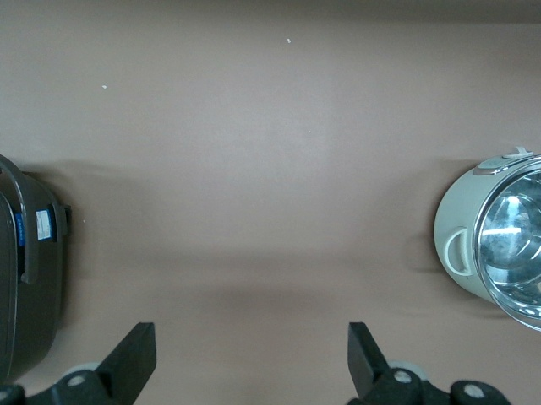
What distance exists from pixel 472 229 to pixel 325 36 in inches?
15.78

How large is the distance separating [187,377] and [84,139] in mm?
476

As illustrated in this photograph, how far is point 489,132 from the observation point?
587mm

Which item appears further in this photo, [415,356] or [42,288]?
[415,356]

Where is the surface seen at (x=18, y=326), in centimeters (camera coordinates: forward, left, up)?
(46.4, 36.4, -17.1)

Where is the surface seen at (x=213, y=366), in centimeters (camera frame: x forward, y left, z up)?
(61.1, 11.2, -30.1)

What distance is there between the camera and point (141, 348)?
0.136 meters

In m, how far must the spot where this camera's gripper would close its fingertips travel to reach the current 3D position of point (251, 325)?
0.471

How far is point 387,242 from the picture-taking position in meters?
0.599

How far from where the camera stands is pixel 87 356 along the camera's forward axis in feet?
1.991

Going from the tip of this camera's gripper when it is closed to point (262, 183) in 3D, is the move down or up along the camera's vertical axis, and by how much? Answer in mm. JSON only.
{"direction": "up", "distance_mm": 103}

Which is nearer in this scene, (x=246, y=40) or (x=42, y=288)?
(x=42, y=288)

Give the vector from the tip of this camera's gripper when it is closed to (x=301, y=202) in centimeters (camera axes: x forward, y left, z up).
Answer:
(42.8, -6.1, 6.8)

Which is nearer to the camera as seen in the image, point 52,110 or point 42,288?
point 42,288

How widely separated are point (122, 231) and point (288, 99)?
38.1 cm

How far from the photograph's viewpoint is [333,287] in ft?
1.978

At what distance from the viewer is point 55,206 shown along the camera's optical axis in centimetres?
53.5

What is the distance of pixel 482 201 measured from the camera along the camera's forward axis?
46.8 cm

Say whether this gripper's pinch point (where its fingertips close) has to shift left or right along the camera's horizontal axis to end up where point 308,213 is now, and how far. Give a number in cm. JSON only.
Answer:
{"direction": "right", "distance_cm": 7.3}

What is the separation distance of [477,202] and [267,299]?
1.242ft

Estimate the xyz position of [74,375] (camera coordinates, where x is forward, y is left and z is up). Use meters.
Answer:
(0.107, 0.065, -0.056)

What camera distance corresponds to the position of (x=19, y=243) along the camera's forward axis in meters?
0.454

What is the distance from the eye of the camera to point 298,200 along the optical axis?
0.592 m

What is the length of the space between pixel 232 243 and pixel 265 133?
206 millimetres

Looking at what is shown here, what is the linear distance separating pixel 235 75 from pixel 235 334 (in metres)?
0.471
